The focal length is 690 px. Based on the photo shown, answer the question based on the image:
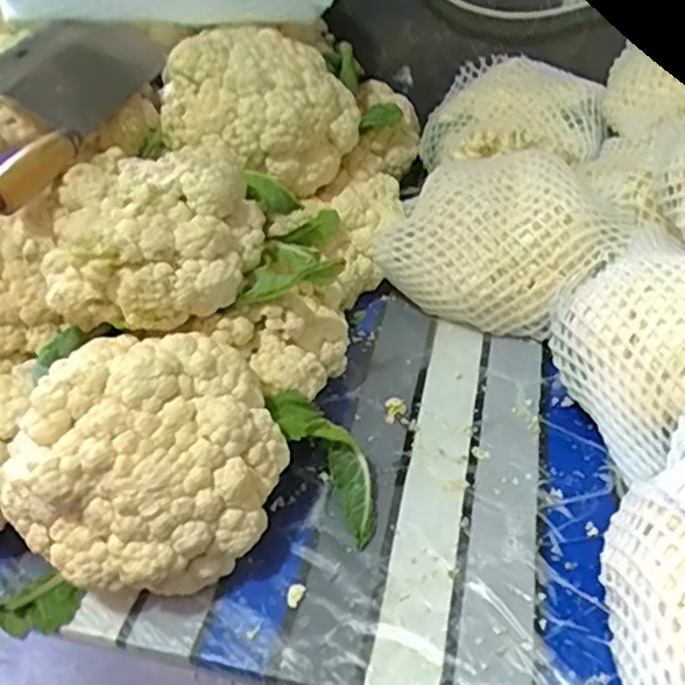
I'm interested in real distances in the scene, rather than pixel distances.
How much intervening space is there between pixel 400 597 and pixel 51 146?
0.413 metres

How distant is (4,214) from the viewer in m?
0.528

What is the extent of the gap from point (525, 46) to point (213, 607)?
2.476ft

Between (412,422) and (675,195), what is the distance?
0.968 feet

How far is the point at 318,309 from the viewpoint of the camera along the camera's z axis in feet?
2.013

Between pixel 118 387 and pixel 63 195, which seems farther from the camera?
pixel 63 195

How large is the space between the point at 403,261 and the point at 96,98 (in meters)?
0.323

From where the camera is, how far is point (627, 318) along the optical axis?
1.757ft

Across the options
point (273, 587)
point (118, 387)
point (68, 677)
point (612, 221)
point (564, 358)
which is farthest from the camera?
point (68, 677)

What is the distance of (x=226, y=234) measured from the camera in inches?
20.74

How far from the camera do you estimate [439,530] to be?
53.4 centimetres

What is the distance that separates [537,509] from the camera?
1.776 ft

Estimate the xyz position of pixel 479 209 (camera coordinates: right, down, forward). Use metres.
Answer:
(0.128, -0.125, 0.650)

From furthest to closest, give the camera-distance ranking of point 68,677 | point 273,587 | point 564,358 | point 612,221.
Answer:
point 68,677, point 612,221, point 564,358, point 273,587

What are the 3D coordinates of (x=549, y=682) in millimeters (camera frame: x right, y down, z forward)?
(133, 218, 445)

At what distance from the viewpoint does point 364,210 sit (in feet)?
2.313

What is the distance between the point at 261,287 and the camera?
543mm

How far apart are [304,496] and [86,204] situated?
0.286 metres

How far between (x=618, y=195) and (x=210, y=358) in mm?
424

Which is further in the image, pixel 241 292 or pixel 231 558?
pixel 241 292

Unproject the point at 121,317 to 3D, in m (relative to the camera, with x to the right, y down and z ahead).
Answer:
(-0.162, -0.018, 0.510)

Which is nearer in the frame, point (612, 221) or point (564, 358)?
point (564, 358)

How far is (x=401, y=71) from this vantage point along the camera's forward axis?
36.74 inches
